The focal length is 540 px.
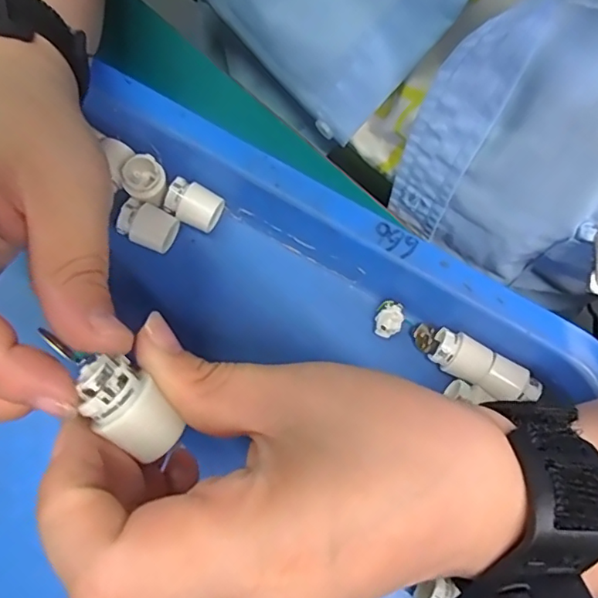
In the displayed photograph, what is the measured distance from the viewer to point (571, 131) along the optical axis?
19.8 centimetres

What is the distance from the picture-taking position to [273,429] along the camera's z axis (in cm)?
14.1

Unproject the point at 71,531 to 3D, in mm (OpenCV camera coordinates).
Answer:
(-45, 47, 108)

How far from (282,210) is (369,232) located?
0.146 feet

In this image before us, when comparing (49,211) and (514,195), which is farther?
(514,195)

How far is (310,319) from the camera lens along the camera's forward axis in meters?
0.282

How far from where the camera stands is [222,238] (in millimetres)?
290

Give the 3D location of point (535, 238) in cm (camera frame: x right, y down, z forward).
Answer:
(10.7, -2.8, 24.6)

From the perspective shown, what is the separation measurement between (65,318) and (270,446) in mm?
66

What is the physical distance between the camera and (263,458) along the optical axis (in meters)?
0.130

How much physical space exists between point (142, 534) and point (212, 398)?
0.048m

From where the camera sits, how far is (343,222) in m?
0.260

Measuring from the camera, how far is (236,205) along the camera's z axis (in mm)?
284

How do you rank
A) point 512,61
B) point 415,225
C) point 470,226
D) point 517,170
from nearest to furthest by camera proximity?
point 512,61
point 517,170
point 470,226
point 415,225

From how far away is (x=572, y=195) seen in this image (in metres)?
0.216

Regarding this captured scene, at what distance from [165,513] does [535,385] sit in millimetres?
210

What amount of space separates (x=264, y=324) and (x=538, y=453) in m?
0.152

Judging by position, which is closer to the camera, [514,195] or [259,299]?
[514,195]

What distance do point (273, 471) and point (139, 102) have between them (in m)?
0.205

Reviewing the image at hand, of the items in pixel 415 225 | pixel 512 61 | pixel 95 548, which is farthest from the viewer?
pixel 415 225

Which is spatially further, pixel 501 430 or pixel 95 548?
pixel 501 430

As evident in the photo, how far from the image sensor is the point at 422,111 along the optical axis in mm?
225

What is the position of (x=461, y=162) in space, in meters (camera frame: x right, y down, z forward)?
(0.070, -0.059, 0.233)
